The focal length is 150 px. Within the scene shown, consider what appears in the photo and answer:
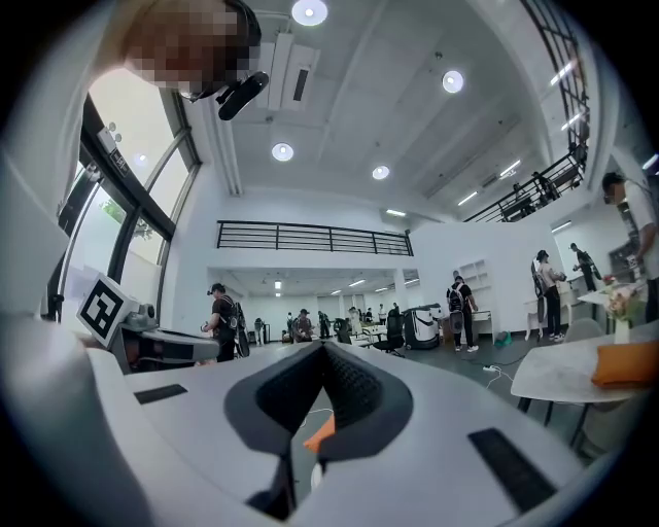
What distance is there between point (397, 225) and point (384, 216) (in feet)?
2.778

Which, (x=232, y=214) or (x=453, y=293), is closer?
(x=453, y=293)

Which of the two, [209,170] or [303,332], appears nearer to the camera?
[209,170]

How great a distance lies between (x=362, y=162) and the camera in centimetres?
473.4

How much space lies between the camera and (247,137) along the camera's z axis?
3427 millimetres

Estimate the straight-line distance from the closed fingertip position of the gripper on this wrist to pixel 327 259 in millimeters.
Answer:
3964

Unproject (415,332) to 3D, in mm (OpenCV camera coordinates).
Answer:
(2194, 1657, 3366)

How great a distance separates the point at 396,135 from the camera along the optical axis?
146.68 inches

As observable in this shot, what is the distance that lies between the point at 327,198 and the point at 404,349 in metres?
5.018

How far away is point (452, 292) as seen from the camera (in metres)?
2.708

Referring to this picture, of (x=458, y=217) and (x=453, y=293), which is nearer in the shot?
(x=453, y=293)

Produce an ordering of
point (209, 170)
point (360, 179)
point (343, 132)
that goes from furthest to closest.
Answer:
point (360, 179) → point (343, 132) → point (209, 170)

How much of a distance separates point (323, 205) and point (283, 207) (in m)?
1.286

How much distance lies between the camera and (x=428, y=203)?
647.4cm

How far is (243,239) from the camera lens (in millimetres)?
3721

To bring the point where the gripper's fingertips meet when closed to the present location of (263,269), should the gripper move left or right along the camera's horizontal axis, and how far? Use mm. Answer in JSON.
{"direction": "left", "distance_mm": 1526}

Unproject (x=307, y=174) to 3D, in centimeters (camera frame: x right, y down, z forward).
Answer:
(-65.2, -310.3, 479.7)

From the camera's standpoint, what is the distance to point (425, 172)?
16.568 feet

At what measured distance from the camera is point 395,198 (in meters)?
5.784

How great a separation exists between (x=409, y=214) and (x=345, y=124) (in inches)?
173.31

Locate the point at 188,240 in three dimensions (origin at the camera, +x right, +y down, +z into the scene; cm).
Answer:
(-252.4, -47.2, 228.4)

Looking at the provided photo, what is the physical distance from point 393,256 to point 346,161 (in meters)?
3.601

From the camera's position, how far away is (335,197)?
489.6cm

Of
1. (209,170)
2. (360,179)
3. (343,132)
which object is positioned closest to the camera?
(209,170)

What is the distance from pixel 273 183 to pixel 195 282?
3.543 meters

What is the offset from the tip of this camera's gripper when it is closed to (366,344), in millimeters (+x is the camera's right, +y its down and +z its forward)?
(557, 1042, 1898)

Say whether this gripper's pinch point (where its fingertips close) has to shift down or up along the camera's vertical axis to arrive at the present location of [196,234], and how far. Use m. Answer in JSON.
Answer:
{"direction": "up", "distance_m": 0.690}
